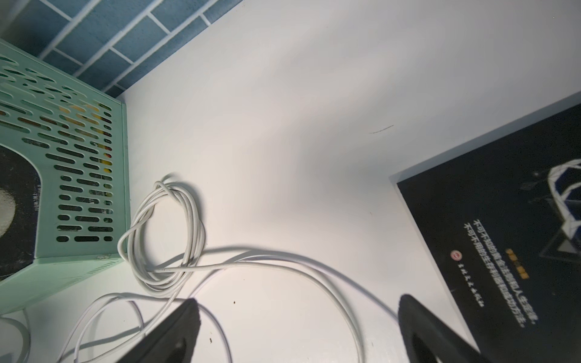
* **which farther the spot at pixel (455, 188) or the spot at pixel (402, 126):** The spot at pixel (402, 126)
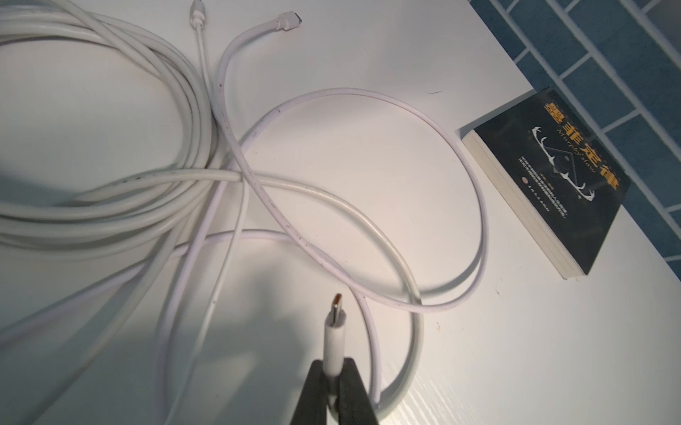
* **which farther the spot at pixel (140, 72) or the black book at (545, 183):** The black book at (545, 183)
